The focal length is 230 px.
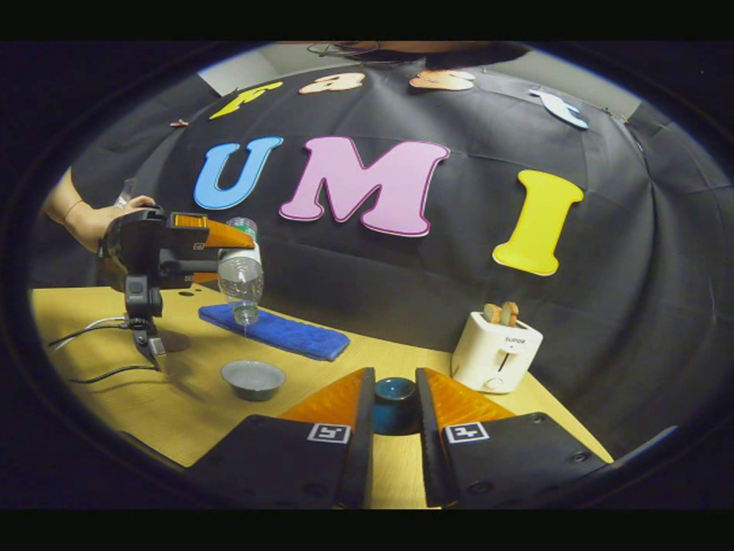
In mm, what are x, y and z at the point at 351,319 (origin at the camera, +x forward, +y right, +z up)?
(578, -41, -125)

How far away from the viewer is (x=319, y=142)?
513 millimetres

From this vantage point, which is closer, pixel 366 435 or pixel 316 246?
pixel 366 435

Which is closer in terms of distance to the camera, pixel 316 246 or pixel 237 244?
pixel 237 244

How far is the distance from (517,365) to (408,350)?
0.27 m

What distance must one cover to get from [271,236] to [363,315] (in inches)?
13.72

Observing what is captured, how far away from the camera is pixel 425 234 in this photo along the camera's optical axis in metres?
0.50

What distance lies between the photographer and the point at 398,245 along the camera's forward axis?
0.52 meters

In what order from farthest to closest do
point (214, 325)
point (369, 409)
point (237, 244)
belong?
point (214, 325), point (237, 244), point (369, 409)

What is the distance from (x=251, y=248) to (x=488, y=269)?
1.545 ft

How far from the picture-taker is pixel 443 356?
511 millimetres

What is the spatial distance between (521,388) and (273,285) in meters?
0.69

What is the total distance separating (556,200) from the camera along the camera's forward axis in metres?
0.38

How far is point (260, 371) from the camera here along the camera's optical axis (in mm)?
278

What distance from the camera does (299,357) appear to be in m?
0.39

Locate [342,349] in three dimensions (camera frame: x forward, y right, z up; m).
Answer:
(0.453, -0.054, -0.170)

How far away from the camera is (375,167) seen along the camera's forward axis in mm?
497

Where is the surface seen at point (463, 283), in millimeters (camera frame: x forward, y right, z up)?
(495, 219, -18)

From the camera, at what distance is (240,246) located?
24.7 cm

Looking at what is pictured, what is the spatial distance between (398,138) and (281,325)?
1.926 feet

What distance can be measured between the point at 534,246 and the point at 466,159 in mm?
283

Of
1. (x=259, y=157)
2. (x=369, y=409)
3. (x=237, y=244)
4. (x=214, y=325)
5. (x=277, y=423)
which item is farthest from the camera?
(x=259, y=157)

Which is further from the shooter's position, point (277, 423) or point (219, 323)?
point (219, 323)
